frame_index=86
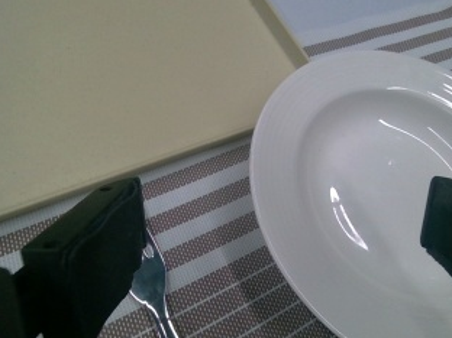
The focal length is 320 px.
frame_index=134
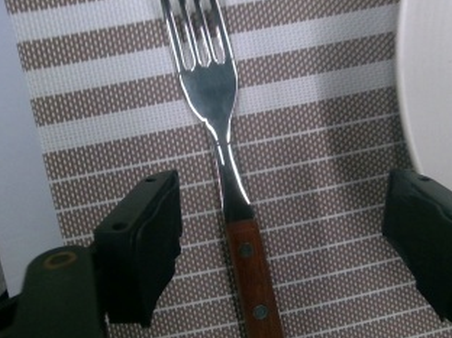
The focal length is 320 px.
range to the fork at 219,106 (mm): 132
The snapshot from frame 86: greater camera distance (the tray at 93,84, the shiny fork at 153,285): tray
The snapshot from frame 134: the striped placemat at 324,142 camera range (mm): 133
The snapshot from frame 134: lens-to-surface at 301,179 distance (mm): 135
